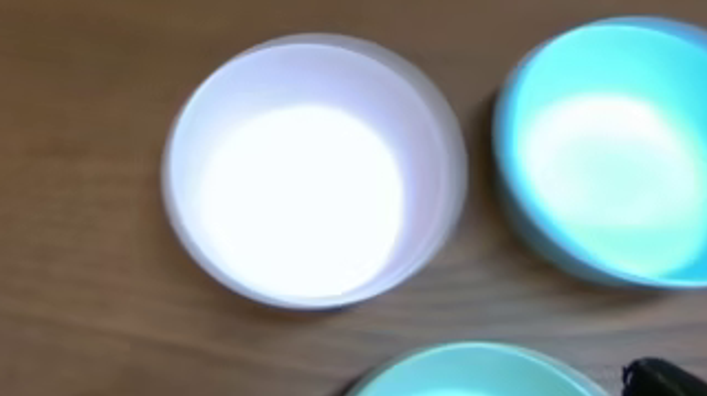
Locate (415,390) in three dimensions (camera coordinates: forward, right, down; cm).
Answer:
(31.3, 2.4, 8.0)

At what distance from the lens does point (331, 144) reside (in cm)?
34.9

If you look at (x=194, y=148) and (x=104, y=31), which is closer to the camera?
(x=194, y=148)

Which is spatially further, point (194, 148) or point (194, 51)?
point (194, 51)

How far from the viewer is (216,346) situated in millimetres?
325

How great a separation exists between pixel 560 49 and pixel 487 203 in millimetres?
81

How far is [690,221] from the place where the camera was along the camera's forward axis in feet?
1.156

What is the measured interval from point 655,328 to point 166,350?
0.219 m

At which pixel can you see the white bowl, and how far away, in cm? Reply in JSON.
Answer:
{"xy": [316, 168], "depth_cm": 35.0}

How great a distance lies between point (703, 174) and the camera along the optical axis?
13.97 inches

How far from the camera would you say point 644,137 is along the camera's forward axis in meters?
0.372

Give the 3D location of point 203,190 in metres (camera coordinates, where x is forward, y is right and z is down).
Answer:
(0.324, -0.069, -0.004)

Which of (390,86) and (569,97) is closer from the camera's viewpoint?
(390,86)

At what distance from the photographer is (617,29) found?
34.1 centimetres

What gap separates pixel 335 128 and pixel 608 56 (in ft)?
0.444

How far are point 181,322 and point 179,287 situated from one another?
17 mm

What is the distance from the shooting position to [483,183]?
1.187 feet

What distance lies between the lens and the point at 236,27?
1.274 ft
